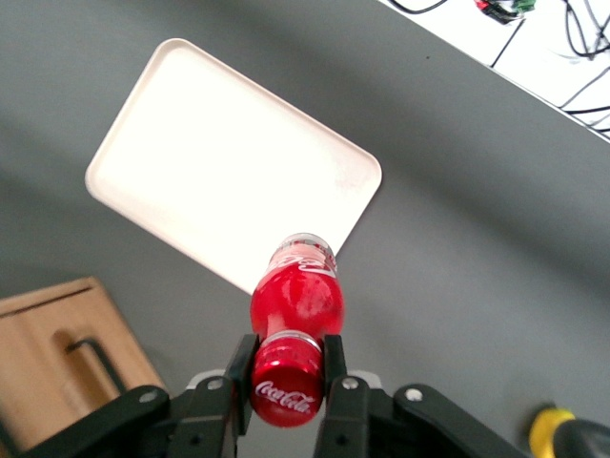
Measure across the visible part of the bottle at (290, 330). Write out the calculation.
Physical size ≈ 3.9 cm
Endpoints: (254, 330), (339, 330)
Apparent size = 339 − 254 = 85 px
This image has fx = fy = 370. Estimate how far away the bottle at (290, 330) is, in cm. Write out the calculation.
Distance from the camera = focal length × physical size ÷ apparent size = 370 × 3.9 ÷ 85 = 17.0 cm
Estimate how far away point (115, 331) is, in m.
0.524
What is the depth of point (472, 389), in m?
0.564
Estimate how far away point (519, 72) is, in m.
0.556
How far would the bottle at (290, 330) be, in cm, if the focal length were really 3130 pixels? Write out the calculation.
Distance from the camera = focal length × physical size ÷ apparent size = 3130 × 3.9 ÷ 85 = 143.6 cm
